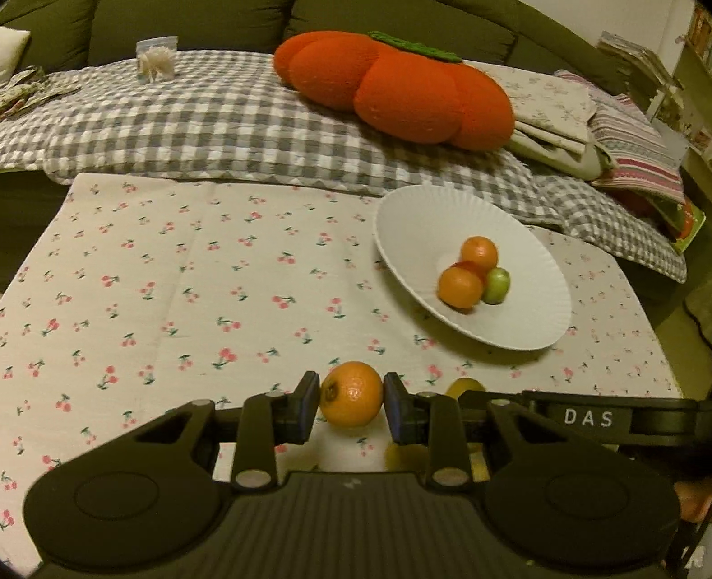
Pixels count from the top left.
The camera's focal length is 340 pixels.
Query: What is the distance between the camera and the spot at (569, 135), in centimeters?
Result: The camera depth at the spot at (569, 135) is 50.6 cm.
Query: Could you tell me how far apart the spot at (365, 301) and the spot at (288, 197) really are, in centimeters?
Result: Straight-line distance, the spot at (365, 301) to the spot at (288, 197): 15.4 cm.
Query: Please tell me the depth of the spot at (527, 302) as seen from the camera. Report lengths in centimeters.
Result: The image puts the spot at (527, 302) at a depth of 30.8 cm.
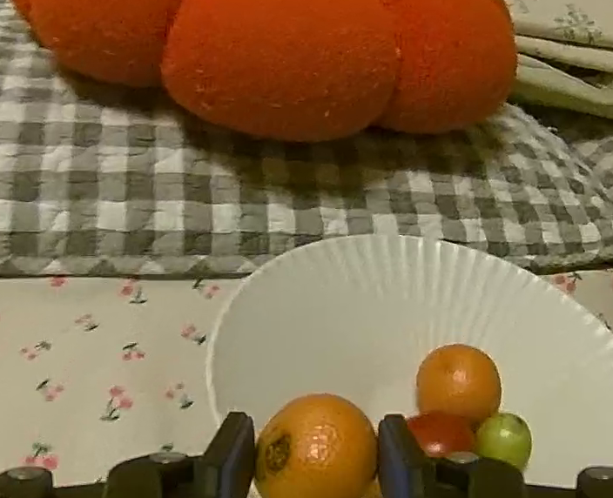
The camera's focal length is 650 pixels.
Query: What is the distance between the camera and the spot at (524, 14), in centimeters?
Result: The camera depth at the spot at (524, 14) is 57.7 cm.
Query: Could you tell me how far apart the spot at (91, 98) and the spot at (62, 95) really are, in centimeters?
Result: Straight-line distance, the spot at (91, 98) to the spot at (62, 95): 1.9 cm.
Query: Please tell me the depth of the spot at (18, 88) as seen from the camera. Report lengths in centimeters.
Result: The image puts the spot at (18, 88) at a depth of 36.0 cm.
